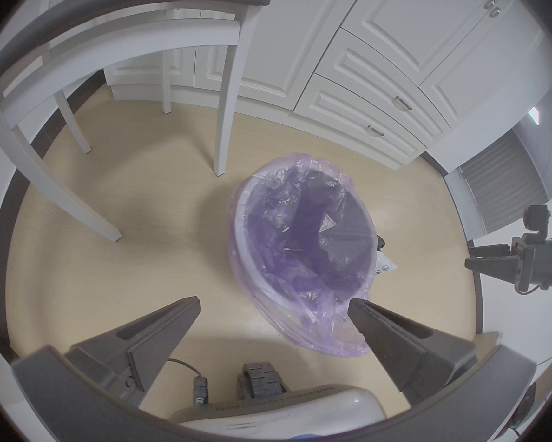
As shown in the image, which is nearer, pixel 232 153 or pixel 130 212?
pixel 130 212

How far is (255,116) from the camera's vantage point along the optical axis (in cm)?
63.3

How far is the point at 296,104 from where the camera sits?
22.35 inches

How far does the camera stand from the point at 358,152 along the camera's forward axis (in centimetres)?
80.9

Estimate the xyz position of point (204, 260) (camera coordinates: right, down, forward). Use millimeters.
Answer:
(-171, 96, 369)

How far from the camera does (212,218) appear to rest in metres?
0.414

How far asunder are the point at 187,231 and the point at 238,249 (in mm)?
268

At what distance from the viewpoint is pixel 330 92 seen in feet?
1.665

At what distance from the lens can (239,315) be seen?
1.154ft

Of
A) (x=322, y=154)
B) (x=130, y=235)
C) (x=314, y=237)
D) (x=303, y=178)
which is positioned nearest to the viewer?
(x=303, y=178)

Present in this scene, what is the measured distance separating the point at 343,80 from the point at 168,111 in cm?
66.2

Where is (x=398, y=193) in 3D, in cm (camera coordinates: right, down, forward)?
(72.8, -16.3, 83.2)

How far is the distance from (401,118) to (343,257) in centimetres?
75.6

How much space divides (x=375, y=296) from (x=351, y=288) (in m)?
0.425

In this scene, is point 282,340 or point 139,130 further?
point 139,130

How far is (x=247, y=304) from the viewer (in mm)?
367

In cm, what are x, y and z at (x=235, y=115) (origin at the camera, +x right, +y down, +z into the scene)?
(-16.7, -44.3, 60.3)

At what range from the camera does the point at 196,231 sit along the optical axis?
0.387 meters

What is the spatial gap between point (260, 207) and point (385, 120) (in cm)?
76.4

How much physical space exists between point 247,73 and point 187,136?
305 millimetres

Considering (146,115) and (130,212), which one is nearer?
(130,212)

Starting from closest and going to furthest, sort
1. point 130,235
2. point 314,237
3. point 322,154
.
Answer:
point 314,237 < point 130,235 < point 322,154

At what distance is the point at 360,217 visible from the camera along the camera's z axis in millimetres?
269
